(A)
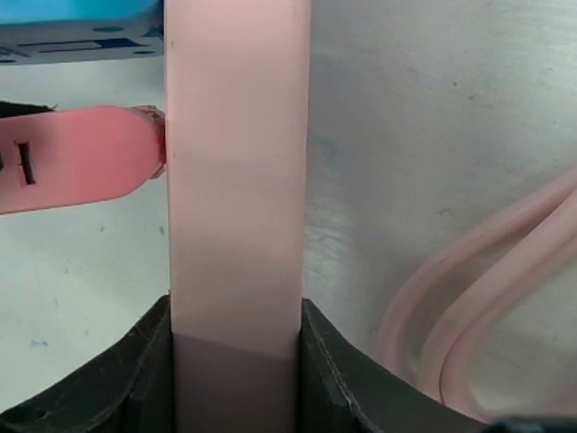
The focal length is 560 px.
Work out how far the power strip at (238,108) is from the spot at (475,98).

approx. 0.087 m

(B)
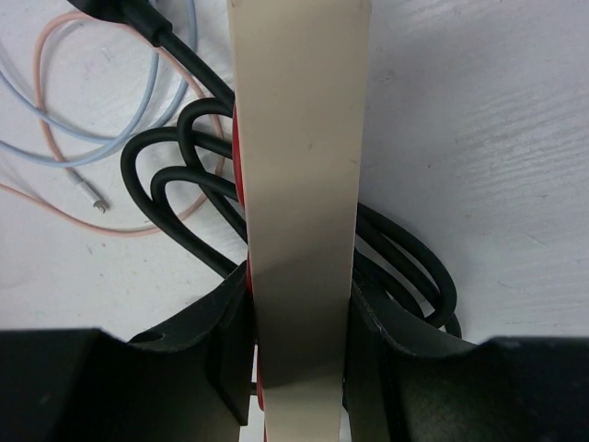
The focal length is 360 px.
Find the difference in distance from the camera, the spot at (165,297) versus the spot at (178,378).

approx. 0.185 m

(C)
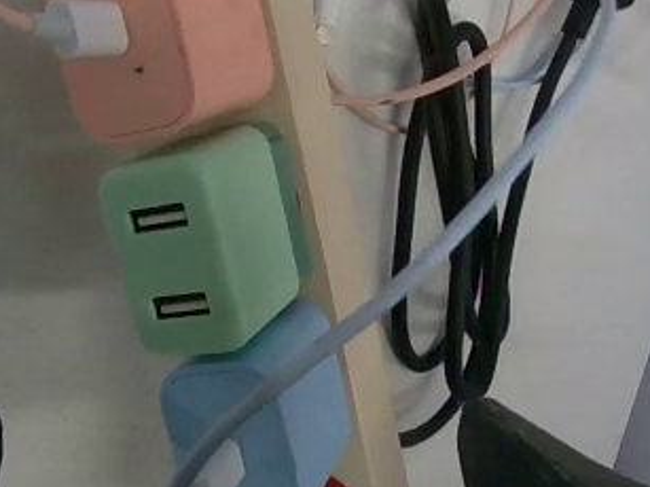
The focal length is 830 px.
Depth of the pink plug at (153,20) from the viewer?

approx. 0.146 m

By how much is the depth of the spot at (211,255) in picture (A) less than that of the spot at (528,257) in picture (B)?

0.044 m

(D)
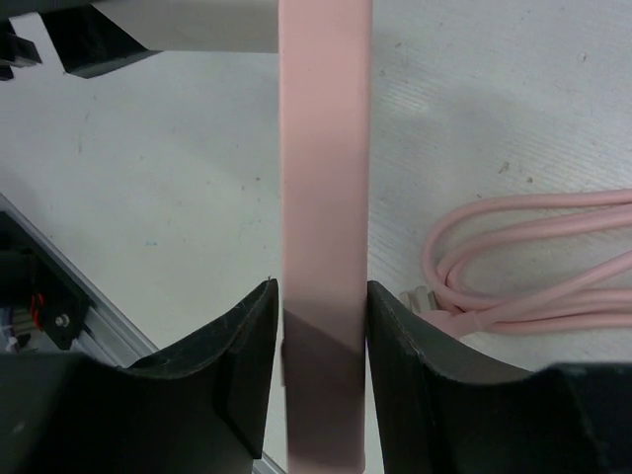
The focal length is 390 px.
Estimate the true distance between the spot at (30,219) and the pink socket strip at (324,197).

approx. 0.476 m

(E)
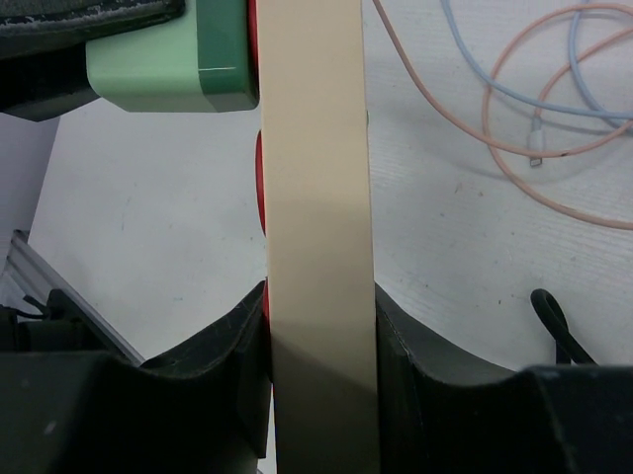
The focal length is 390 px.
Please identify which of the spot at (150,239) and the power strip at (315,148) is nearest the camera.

the power strip at (315,148)

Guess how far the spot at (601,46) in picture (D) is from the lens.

approx. 0.193 m

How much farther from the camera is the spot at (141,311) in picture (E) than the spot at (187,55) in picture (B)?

0.293 m

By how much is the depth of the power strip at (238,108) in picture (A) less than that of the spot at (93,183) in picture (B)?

0.108 m

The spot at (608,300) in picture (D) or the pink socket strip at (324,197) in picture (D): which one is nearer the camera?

the pink socket strip at (324,197) in picture (D)

